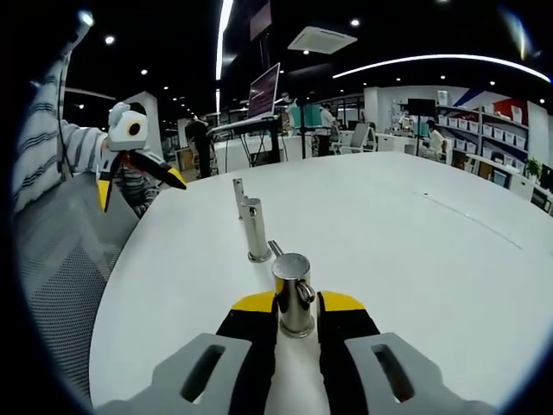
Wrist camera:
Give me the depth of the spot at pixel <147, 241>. The camera depth at the spot at pixel <147, 241> is 232 mm.
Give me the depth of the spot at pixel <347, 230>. The camera depth at the spot at pixel <347, 230> is 230 mm.
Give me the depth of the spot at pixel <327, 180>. The camera depth at the spot at pixel <327, 180> is 433 mm.
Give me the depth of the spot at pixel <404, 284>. The camera depth at the spot at pixel <404, 284> is 137 mm.
